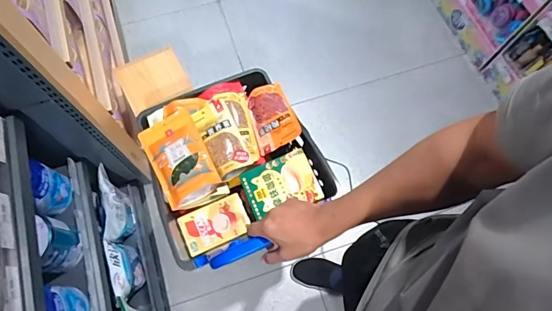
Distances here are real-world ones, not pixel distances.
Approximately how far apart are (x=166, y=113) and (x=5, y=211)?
0.413 metres

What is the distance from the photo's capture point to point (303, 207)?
0.578m

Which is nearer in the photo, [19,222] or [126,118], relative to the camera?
[19,222]

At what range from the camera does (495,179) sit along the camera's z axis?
0.446 meters

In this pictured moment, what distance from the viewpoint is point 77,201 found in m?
0.991

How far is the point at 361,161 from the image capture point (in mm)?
1560

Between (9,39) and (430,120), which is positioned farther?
(430,120)

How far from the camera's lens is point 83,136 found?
989 millimetres

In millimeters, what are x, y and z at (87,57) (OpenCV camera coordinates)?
(-532, -274, 1092)

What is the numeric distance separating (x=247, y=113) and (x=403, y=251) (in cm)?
57.9

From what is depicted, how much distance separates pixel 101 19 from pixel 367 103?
1.069 m

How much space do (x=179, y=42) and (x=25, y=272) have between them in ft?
4.068

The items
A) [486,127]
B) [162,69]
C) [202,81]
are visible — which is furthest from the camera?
[202,81]

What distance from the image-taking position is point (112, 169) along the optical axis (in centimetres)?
119.8

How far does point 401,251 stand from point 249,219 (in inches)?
18.48

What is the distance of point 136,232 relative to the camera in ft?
4.100

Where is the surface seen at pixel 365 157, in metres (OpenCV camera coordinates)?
(0.361, 0.009, 1.564)

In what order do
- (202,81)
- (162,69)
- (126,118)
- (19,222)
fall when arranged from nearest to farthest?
(19,222) → (162,69) → (126,118) → (202,81)

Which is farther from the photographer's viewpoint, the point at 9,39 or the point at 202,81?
the point at 202,81

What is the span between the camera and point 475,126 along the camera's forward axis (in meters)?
0.432

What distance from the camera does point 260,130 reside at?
99.4 centimetres

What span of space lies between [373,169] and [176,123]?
35.06 inches

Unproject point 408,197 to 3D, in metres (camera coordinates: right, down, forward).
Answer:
(0.164, 0.051, 0.478)
